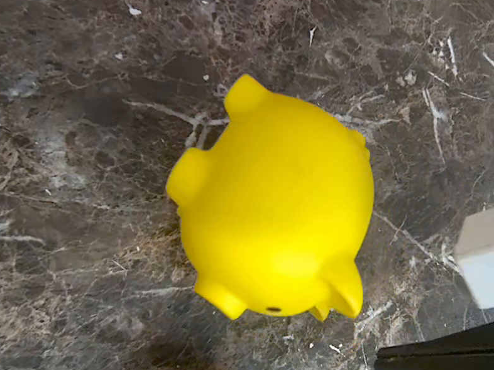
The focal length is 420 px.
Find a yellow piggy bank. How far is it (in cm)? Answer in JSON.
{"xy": [273, 195], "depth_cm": 21.0}
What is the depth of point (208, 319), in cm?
26.9
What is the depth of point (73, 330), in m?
0.230
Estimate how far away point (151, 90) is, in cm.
27.0
